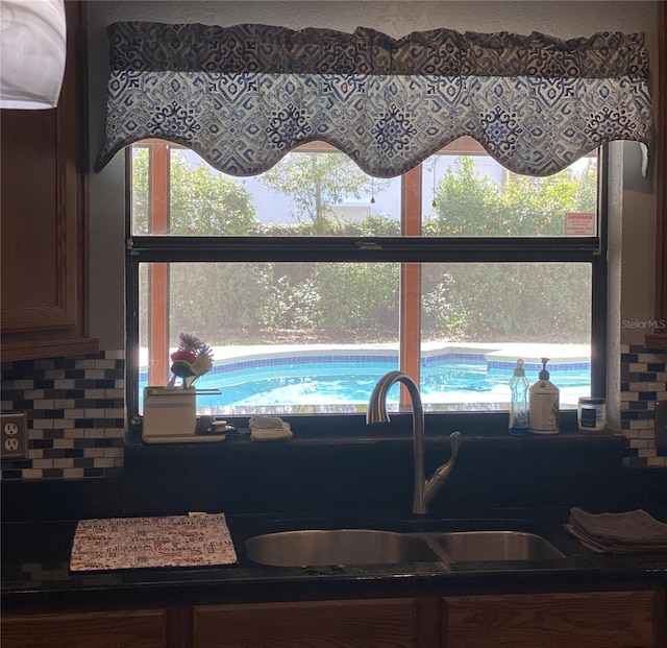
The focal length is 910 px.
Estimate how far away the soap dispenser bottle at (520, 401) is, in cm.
264.6
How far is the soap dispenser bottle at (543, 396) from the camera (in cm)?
261.3
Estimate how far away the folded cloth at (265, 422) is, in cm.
252.9
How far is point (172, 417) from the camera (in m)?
2.484
